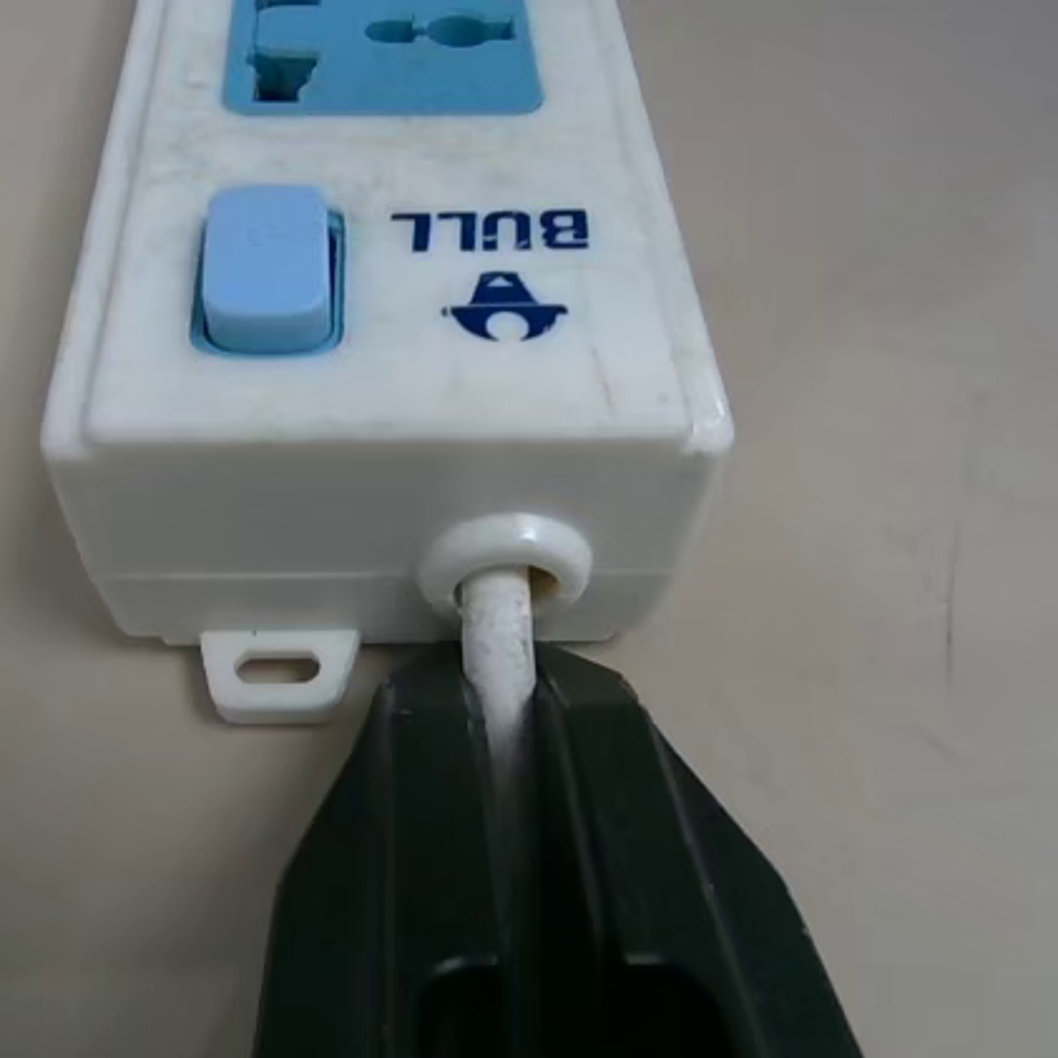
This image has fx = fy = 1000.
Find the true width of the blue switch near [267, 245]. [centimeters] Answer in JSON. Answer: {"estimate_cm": 1.2}
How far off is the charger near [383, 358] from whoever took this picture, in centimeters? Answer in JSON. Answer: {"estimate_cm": 9.0}
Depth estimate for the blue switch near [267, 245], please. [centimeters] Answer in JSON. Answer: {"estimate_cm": 9.3}
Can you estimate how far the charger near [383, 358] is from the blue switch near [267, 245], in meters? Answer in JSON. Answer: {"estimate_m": 0.016}
